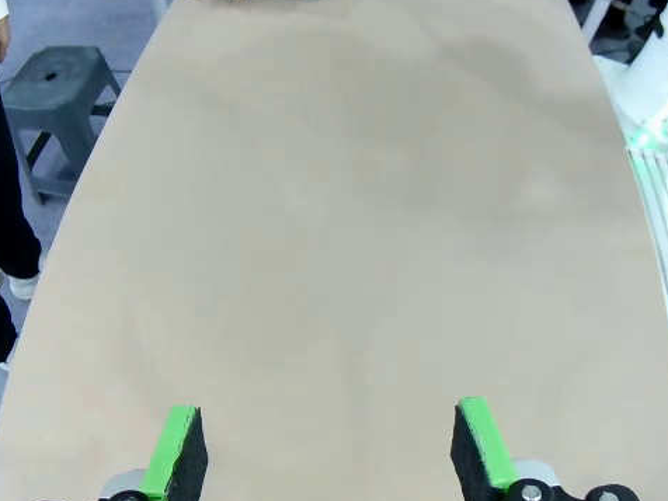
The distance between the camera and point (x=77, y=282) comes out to 16.0in.
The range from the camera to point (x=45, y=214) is 58.2in.
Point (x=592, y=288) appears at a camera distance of 17.4in.
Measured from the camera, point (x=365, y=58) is 22.8in away.
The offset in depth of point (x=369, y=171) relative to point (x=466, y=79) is -3.5in.
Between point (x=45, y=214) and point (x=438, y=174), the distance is 56.6in.
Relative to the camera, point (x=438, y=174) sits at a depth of 19.4in.
